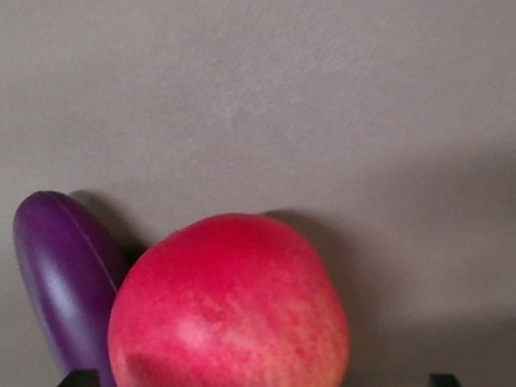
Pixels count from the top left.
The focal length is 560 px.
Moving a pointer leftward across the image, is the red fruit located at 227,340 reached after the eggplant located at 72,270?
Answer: no
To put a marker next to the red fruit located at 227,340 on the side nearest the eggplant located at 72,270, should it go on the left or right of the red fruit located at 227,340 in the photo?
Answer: left
